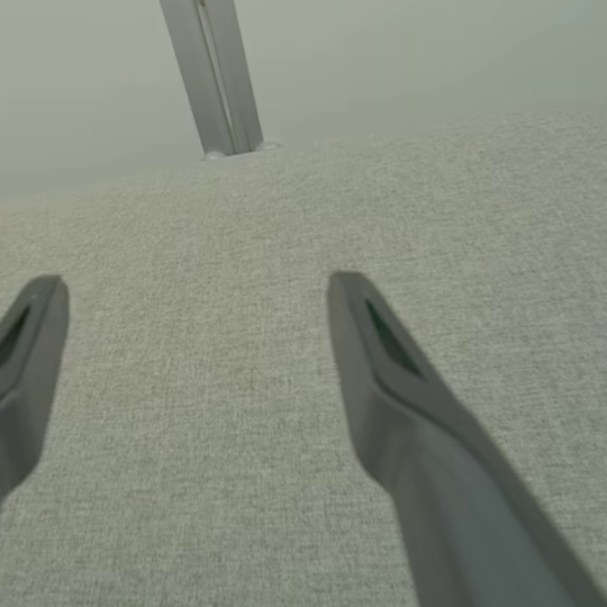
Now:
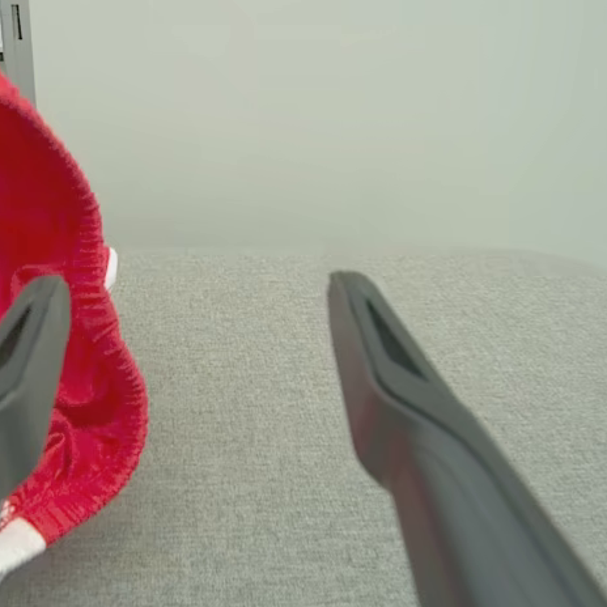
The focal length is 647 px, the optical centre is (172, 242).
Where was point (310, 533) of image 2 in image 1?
out of view
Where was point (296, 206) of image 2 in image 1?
[544, 59]
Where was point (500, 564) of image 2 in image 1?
on the gripper
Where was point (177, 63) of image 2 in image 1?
out of view
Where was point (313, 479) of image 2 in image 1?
out of view
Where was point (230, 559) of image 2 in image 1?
out of view
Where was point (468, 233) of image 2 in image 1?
out of view
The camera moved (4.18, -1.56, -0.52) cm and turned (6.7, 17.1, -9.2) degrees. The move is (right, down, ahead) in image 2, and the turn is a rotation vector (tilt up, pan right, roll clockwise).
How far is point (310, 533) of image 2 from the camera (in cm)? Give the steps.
Same point in image 1: out of view, so can't triangulate
Depth by eye ≈ 24.7 cm
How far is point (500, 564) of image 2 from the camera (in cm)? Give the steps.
Same point in image 1: it moves with the camera, so can't triangulate
Depth by eye ≈ 6.1 cm
